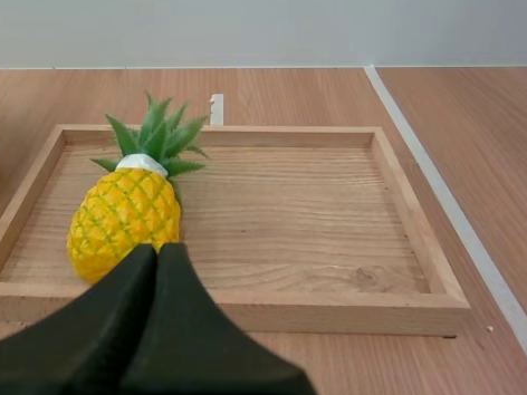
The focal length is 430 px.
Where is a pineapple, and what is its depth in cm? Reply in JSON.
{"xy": [130, 210], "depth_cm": 21.2}
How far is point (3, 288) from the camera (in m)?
0.225
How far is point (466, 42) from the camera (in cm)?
45.0
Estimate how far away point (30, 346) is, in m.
0.060
